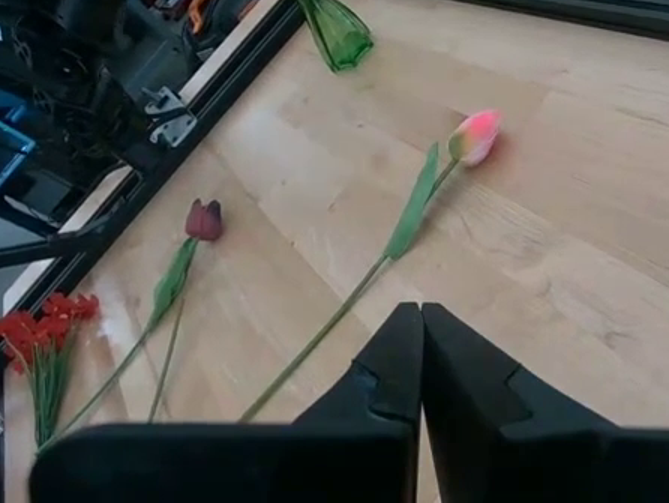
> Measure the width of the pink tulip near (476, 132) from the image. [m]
about 0.029 meters
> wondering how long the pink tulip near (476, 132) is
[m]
about 0.044 meters
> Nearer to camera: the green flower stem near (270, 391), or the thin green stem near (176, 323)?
the green flower stem
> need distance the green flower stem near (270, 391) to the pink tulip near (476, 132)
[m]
about 0.260 meters
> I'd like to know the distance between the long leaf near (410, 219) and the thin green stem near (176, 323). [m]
about 0.278 meters
